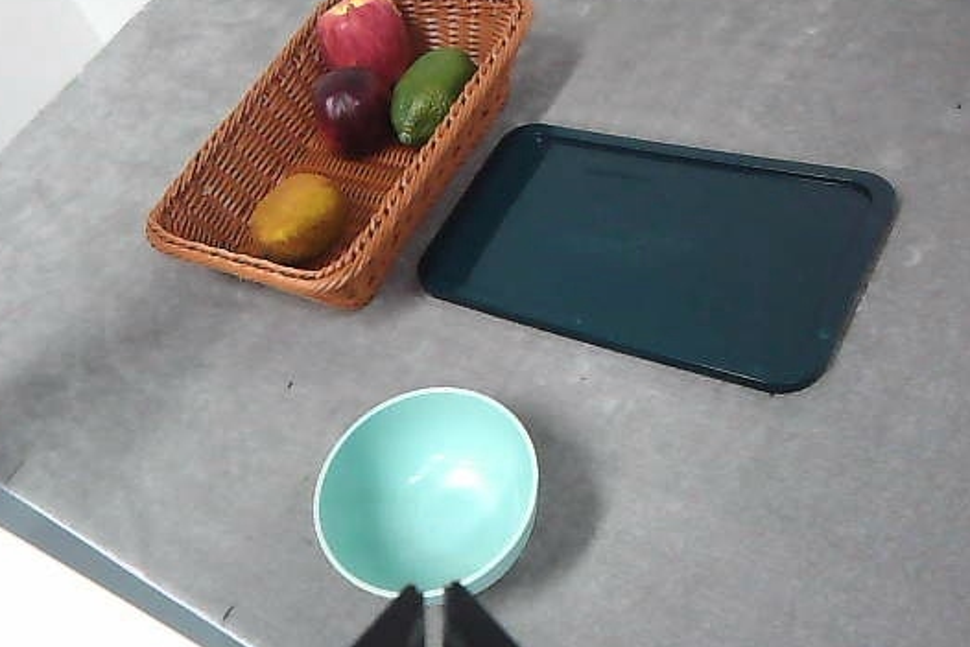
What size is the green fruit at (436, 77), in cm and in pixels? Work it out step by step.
Actual size ≈ 7.4 cm
Endpoints: (397, 132), (458, 48)
Size in the image = √((458 − 397)² + (132 − 48)²) = 104 px
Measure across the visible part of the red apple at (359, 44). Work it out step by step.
Actual size ≈ 6.6 cm
Endpoints: (325, 62), (403, 23)
Size in the image = √((403 − 325)² + (62 − 23)²) = 87 px
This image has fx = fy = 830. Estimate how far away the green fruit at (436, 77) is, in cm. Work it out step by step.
Depth = focal length × actual size / size in the image = 830 × 7.4 / 104 = 59.1 cm
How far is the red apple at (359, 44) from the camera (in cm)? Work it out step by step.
Depth = focal length × actual size / size in the image = 830 × 6.6 / 87 = 63.0 cm
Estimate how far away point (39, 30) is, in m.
1.414
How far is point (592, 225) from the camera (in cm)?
55.0
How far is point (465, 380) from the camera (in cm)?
51.9
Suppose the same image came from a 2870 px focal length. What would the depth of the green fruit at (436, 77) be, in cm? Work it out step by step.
Depth = focal length × actual size / size in the image = 2870 × 7.4 / 104 = 204.2 cm
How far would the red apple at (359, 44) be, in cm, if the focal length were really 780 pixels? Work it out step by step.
Depth = focal length × actual size / size in the image = 780 × 6.6 / 87 = 59.2 cm
